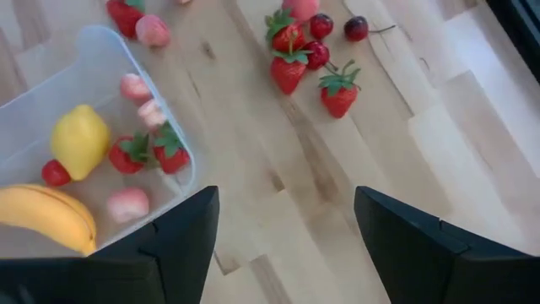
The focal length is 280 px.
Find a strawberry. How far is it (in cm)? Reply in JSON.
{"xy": [340, 91], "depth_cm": 23.7}
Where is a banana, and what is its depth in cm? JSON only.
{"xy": [40, 209], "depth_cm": 22.1}
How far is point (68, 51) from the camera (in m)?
0.269
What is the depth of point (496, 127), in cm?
26.6
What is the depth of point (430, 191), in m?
0.259
